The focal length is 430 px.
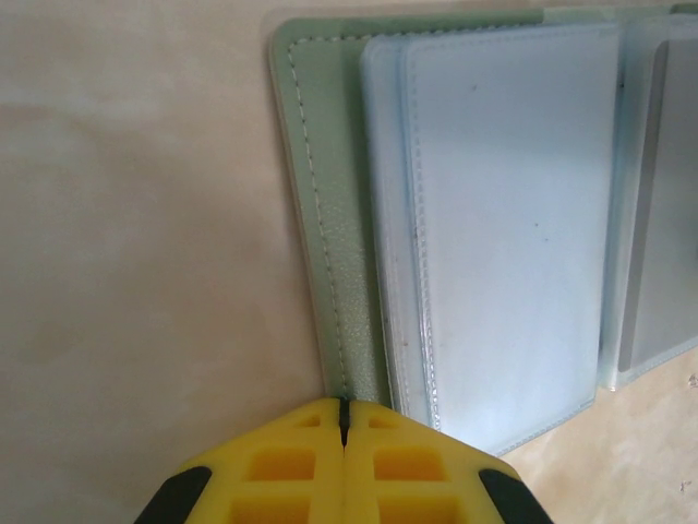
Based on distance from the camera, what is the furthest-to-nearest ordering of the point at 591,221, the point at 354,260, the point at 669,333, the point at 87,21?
the point at 669,333, the point at 591,221, the point at 354,260, the point at 87,21

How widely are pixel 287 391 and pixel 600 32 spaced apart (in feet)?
0.33

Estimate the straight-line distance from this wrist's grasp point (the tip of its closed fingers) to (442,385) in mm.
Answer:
23

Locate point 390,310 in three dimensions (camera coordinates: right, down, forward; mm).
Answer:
(10, 9, 85)

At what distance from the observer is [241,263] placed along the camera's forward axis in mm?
77

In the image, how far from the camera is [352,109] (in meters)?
0.08

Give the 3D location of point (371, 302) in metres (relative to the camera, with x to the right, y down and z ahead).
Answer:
(0.006, 0.007, 0.086)

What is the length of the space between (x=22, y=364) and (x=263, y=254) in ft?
0.14

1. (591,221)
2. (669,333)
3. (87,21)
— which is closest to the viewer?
(87,21)

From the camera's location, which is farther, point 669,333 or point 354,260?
point 669,333

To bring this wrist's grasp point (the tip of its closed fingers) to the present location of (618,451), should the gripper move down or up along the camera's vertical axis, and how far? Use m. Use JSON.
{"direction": "down", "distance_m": 0.031}

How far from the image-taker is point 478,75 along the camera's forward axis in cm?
7.9

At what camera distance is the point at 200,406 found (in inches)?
3.18

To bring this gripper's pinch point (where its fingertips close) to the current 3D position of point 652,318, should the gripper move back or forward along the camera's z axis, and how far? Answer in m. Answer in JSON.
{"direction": "forward", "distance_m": 0.032}

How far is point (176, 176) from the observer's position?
2.73 inches

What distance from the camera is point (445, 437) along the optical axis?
0.242 ft

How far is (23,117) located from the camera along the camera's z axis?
0.195ft

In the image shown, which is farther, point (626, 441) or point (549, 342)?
point (626, 441)

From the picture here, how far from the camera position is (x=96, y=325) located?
70mm

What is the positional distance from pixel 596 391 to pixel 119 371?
12.3 cm

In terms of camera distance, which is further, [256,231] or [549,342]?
[549,342]

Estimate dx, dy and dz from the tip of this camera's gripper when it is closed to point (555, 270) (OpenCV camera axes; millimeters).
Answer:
(50, -33, 8)

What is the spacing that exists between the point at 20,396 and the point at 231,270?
39mm

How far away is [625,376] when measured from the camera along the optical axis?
0.414ft

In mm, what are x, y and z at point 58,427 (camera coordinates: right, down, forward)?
(-48, 27, 71)

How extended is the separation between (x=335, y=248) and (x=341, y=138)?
0.02 meters
